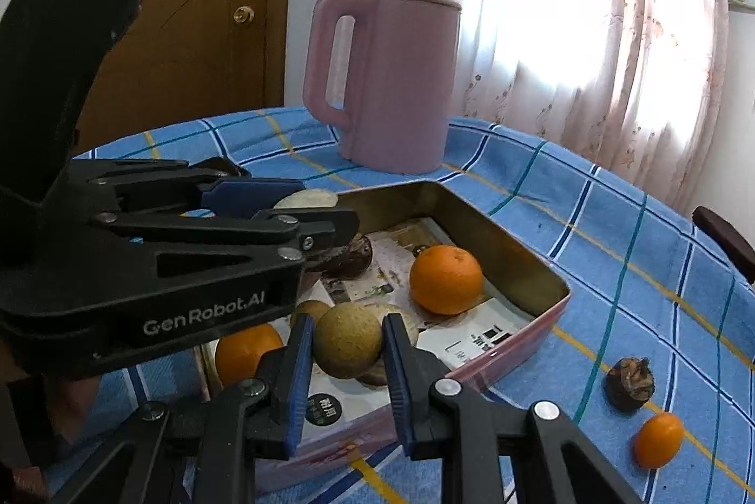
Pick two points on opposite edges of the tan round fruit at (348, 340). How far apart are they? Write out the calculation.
True size ≈ 2.7 cm
Edges: (348, 302), (348, 379)
Apparent size = 379 − 302 = 77 px
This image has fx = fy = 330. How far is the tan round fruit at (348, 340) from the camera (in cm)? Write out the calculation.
Distance = focal length × true size ÷ apparent size = 330 × 2.7 ÷ 77 = 11.6 cm
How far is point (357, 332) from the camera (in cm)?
10.8
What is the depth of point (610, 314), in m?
0.203
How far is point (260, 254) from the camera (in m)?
0.085
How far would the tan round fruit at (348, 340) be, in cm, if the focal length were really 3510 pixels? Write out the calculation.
Distance = focal length × true size ÷ apparent size = 3510 × 2.7 ÷ 77 = 123.1 cm
